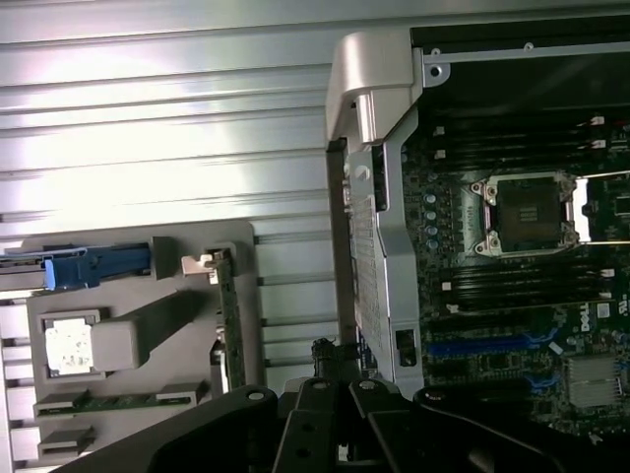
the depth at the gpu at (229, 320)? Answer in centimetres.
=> around 30.3 centimetres
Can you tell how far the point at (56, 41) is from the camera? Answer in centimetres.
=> around 36.5 centimetres
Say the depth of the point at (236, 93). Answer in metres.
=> around 0.366 metres
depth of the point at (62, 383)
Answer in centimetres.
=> around 36.2 centimetres
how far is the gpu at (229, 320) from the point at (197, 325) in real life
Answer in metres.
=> around 0.081 metres
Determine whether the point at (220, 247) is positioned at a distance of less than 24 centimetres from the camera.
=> no
